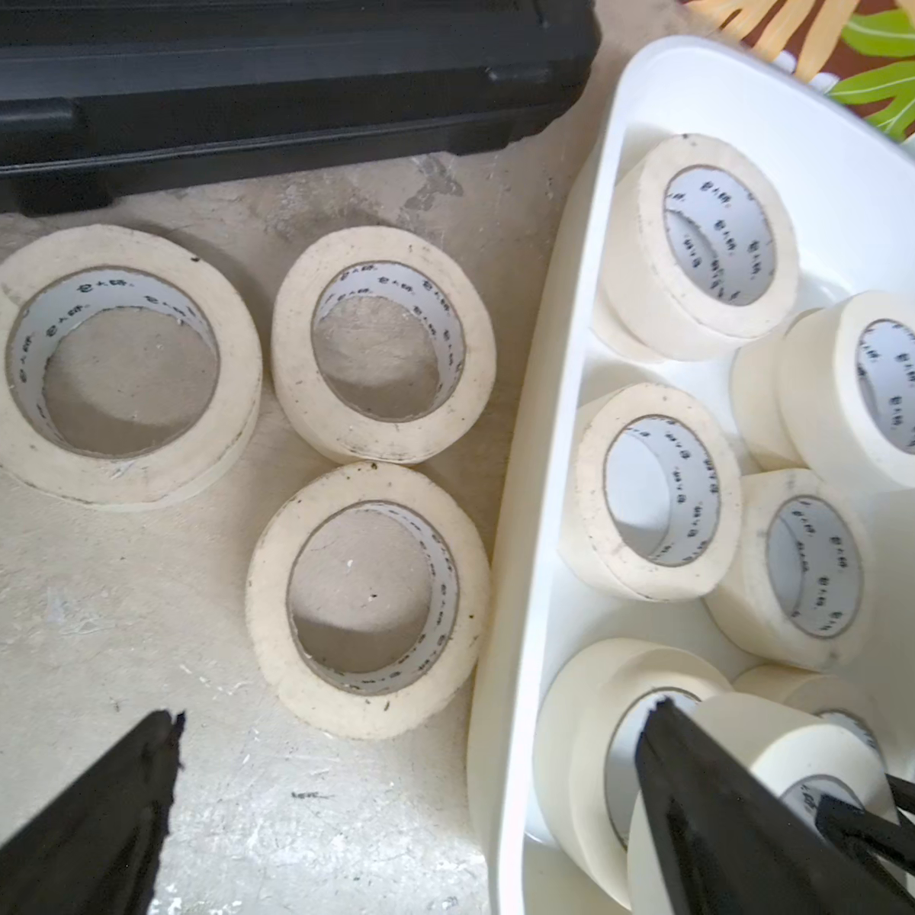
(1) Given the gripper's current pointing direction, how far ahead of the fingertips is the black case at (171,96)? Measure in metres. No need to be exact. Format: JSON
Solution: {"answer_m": 0.19}
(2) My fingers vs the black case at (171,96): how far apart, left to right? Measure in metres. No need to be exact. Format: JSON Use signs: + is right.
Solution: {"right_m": -0.10}
